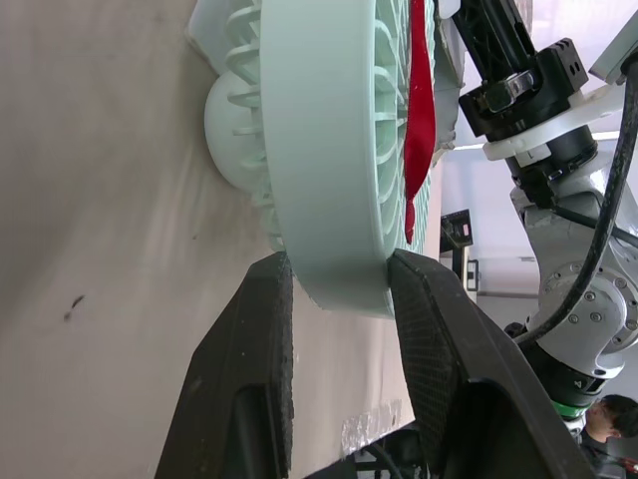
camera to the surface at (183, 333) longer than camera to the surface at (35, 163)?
yes
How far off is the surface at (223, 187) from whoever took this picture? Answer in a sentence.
It's about 5.5 in away.
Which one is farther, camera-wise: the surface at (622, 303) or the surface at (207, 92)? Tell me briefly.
The surface at (622, 303).
